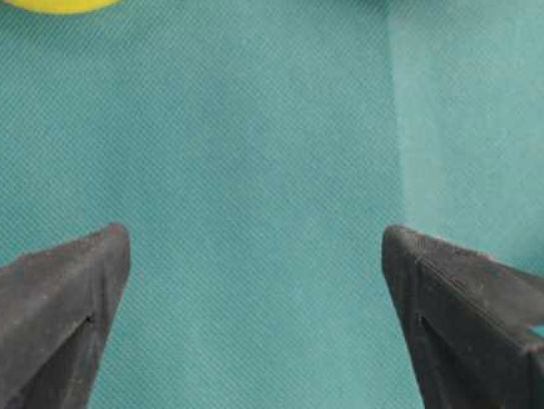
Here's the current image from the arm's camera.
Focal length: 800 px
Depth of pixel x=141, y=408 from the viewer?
about 8.8 inches
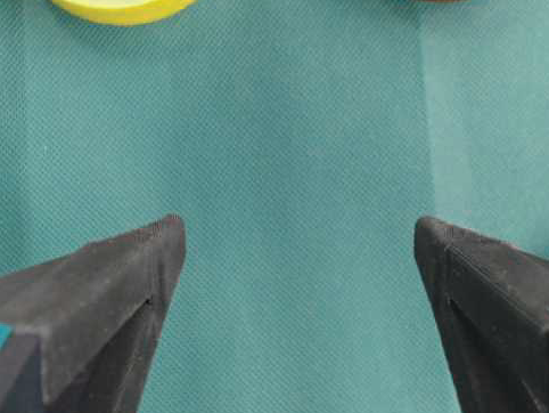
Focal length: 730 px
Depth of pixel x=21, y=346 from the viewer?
about 3.6 inches
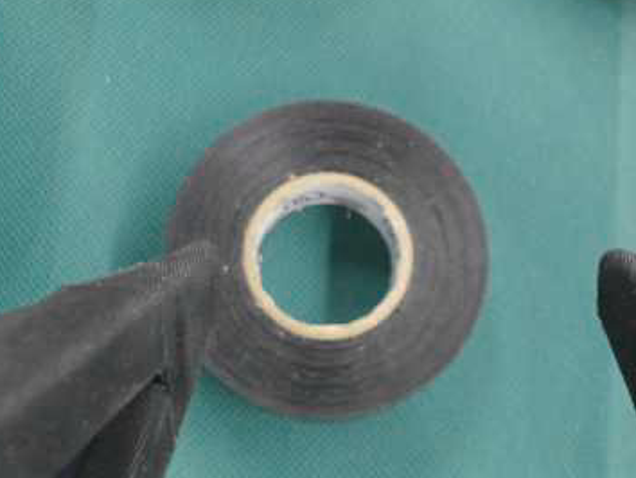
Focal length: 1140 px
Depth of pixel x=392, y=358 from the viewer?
about 9.4 inches
